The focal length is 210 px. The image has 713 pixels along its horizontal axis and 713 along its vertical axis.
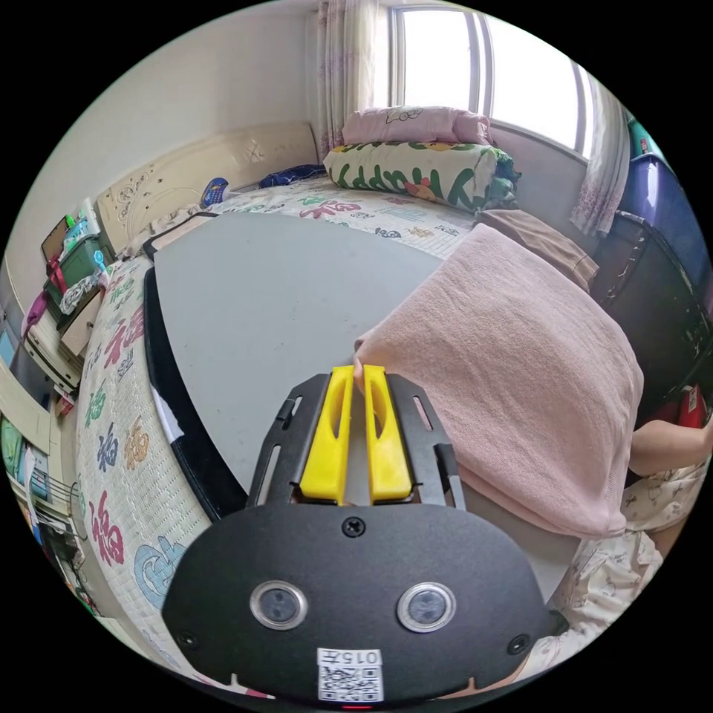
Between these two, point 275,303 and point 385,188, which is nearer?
point 275,303

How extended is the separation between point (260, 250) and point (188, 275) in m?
0.215

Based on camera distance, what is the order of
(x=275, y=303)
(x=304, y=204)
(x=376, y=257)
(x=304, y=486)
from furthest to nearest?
1. (x=304, y=204)
2. (x=376, y=257)
3. (x=275, y=303)
4. (x=304, y=486)

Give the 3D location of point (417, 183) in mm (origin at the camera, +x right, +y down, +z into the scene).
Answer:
(272, -853, 740)

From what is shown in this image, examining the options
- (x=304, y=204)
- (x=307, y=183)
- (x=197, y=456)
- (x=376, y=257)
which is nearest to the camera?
(x=197, y=456)

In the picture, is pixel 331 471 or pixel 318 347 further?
pixel 318 347

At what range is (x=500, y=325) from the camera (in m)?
0.178

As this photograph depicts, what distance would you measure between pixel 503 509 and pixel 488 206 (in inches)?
41.73

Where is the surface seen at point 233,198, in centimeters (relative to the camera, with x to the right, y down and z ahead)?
(-99.9, -130.8, 115.3)

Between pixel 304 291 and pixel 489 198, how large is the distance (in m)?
0.925

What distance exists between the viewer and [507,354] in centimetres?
16.7

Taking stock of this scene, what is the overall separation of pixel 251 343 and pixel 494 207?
1096 mm

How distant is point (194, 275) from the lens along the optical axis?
40.6cm

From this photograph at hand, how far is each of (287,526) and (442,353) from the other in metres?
0.171

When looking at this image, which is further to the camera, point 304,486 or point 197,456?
point 197,456

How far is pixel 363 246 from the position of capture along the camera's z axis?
1.368ft

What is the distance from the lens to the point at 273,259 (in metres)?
0.403

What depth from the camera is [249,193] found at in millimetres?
1196

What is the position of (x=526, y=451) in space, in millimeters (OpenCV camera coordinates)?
(142, 74, 134)

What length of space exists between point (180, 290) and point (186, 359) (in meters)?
0.263

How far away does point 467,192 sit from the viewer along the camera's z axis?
626mm

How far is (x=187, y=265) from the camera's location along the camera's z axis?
1.498 ft

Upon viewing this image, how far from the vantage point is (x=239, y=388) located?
0.222 metres
